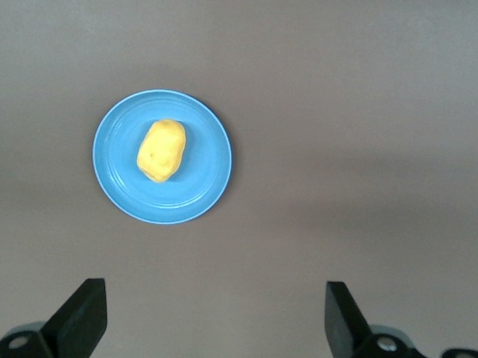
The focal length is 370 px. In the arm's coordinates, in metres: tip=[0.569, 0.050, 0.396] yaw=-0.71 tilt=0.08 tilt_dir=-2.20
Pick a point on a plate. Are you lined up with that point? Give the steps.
Plate: at (180, 199)
Going straight down, the gripper lands at: (232, 143)
Error right in the picture: about -0.079 m
Error up in the picture: about -0.084 m
Picture right, in the arm's axes = (cos(yaw), sin(yaw)) = (cos(-0.71), sin(-0.71)) = (0.758, -0.652)
Picture up, in the arm's axes = (-sin(yaw), cos(yaw)) = (0.652, 0.758)
Move = error right * picture right + error up * picture up = -0.079 * (0.758, -0.652) + (-0.084) * (0.652, 0.758) = (-0.115, -0.012) m
Goal = tip + move = (0.569, 0.050) + (-0.115, -0.012) = (0.454, 0.038) m
Distance to move = sqrt((-0.115)^2 + (-0.012)^2) = 0.116 m
Lined up (within 0.02 m)? 0.116 >= 0.02, so no
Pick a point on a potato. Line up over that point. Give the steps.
Potato: at (161, 151)
Going straight down, the gripper lands at: (232, 143)
Error right in the picture: about -0.095 m
Error up in the picture: about -0.003 m
Picture right, in the arm's axes = (cos(yaw), sin(yaw)) = (cos(-0.71), sin(-0.71)) = (0.758, -0.652)
Picture up, in the arm's axes = (-sin(yaw), cos(yaw)) = (0.652, 0.758)
Move = error right * picture right + error up * picture up = -0.095 * (0.758, -0.652) + (-0.003) * (0.652, 0.758) = (-0.074, 0.060) m
Goal = tip + move = (0.569, 0.050) + (-0.074, 0.060) = (0.495, 0.110) m
Distance to move = sqrt((-0.074)^2 + 0.060^2) = 0.095 m
Lined up before moving (within 0.02 m)? 0.095 >= 0.02, so no
